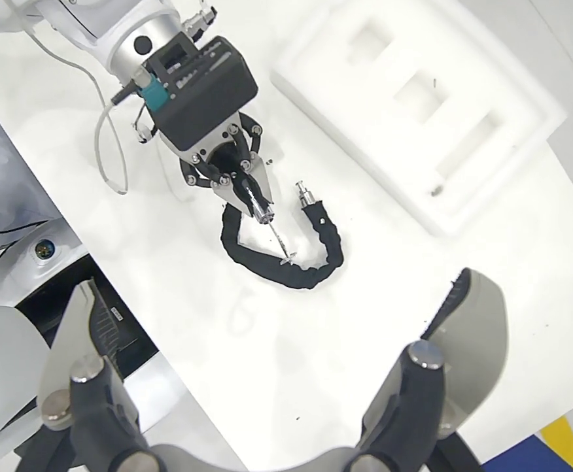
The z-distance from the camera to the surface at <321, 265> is 432mm.
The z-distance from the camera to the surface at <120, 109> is 435mm.
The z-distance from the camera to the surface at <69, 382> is 77mm.
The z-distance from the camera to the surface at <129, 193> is 438mm.
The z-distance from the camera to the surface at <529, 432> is 425mm.
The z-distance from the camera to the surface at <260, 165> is 315mm.
